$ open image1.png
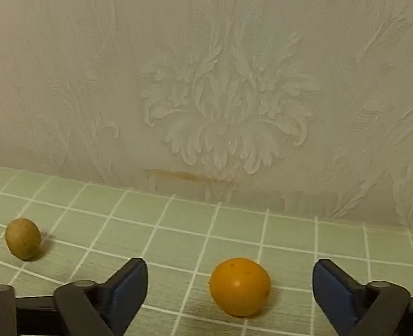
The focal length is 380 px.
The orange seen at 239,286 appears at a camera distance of 19 centimeters.
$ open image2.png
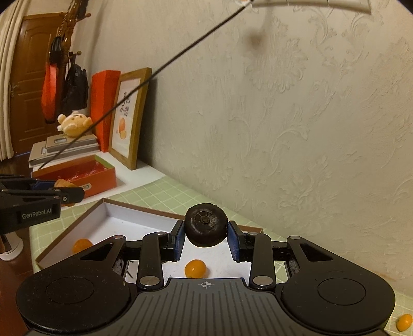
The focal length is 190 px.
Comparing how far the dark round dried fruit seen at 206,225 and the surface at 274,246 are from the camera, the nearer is the surface at 274,246.
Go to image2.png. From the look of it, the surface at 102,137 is 76 centimeters from the camera.
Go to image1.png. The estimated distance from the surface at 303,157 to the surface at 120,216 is 14 centimeters.
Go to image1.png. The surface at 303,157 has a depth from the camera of 29 centimeters.
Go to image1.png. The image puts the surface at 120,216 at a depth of 28 centimeters.
